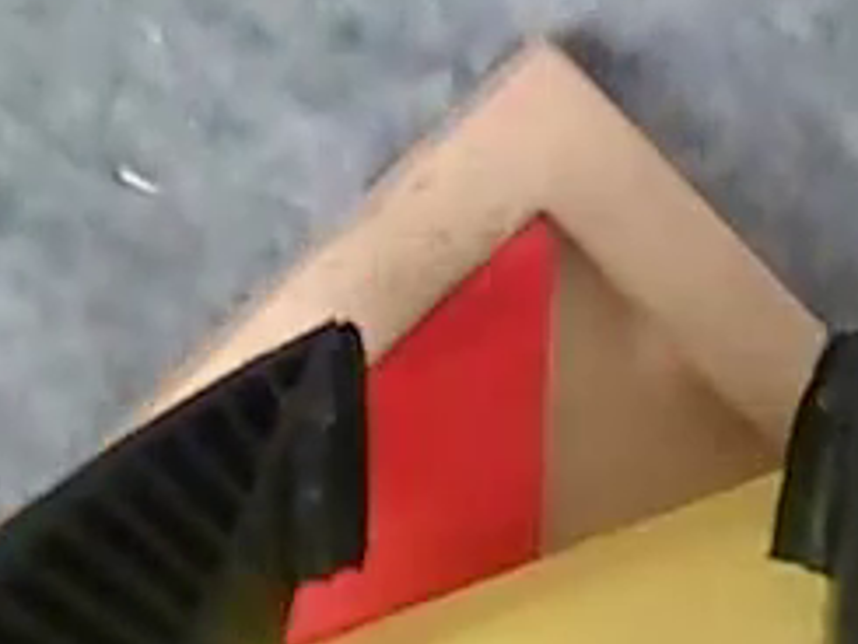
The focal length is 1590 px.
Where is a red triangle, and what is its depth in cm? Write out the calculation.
Pixel: (460, 379)
Edge pixels: (408, 603), (535, 221)
Size in the image = √((535 − 408)² + (603 − 221)²) = 403 px
Actual size ≈ 3.6 cm
Depth = focal length × actual size ÷ size in the image = 1590 × 3.6 ÷ 403 = 14.2 cm
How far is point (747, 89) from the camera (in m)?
0.140
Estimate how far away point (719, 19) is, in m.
0.139
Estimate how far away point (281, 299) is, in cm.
13.4
